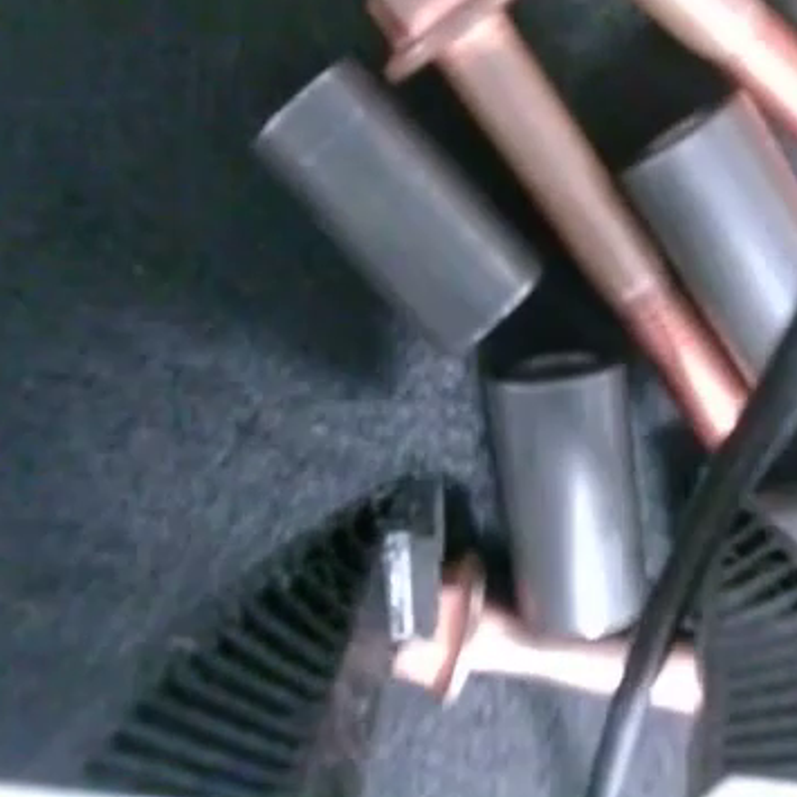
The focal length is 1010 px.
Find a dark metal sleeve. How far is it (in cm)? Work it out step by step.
Pixel: (385, 194)
Endpoints: (297, 97), (499, 317)
Size in pixels = √((499 - 297)² + (317 - 97)²) = 299 px
Physical size ≈ 3.4 cm
Distance = focal length × physical size / size in pixels = 1010 × 3.4 / 299 = 11.5 cm
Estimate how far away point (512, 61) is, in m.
0.118
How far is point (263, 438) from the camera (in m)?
0.141
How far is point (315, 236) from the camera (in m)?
0.134
